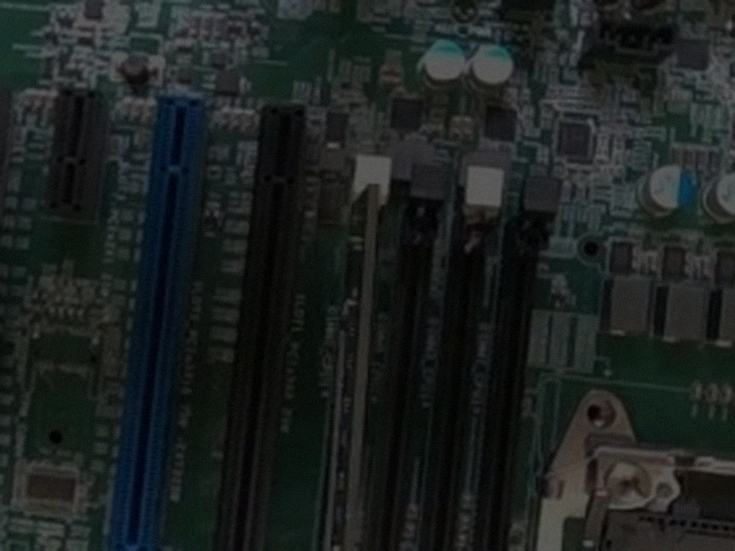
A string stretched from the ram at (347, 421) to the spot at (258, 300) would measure 3.0 centimeters.
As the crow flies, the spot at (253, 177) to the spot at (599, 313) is 7.5 centimeters.
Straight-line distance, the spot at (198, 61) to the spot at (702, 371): 11.9 centimeters.
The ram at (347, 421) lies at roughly 20.5 centimeters from the camera.
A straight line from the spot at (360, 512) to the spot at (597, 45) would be 10.2 centimeters long.
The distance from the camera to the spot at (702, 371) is 21.2 centimeters.
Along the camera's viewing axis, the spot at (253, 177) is 21.1 centimeters out.
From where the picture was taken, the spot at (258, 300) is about 20.1 centimeters away.
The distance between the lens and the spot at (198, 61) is 21.2 centimeters.
